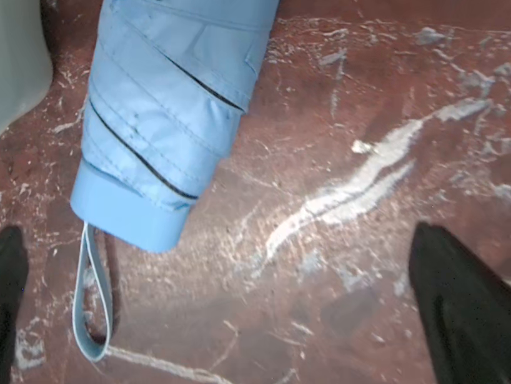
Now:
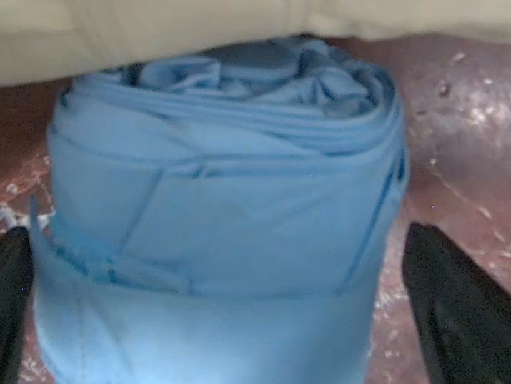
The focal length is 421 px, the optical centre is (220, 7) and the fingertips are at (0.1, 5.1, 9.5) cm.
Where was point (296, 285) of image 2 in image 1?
out of view
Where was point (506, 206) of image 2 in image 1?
out of view
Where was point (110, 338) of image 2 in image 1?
out of view
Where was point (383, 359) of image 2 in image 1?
[284, 90]
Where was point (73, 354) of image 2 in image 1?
out of view
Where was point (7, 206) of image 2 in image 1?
out of view
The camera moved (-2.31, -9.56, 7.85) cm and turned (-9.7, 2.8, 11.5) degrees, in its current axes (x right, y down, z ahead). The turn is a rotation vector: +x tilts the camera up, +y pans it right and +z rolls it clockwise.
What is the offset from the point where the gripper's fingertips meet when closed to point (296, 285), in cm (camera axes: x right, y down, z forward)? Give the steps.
Same point in image 1: out of view, so can't triangulate
Estimated depth: about 7.3 cm
Right of the camera: about 1.3 cm
Down from the camera: about 4.5 cm
Offset = (right, down, depth) - fingertips = (1.3, 4.5, 7.3) - (0.1, 5.1, 9.5) = (1.2, -0.6, -2.2) cm
If I closed now, would that point be between the fingertips? maybe
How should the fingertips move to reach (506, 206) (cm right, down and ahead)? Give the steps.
Same point in image 1: out of view, so can't triangulate
Estimated depth: about 10.7 cm
Right of the camera: about 7.3 cm
Down from the camera: about 4.7 cm
Offset = (right, down, depth) - fingertips = (7.3, 4.7, 10.7) - (0.1, 5.1, 9.5) = (7.2, -0.4, 1.2) cm
If I closed now, would that point be between the fingertips? no
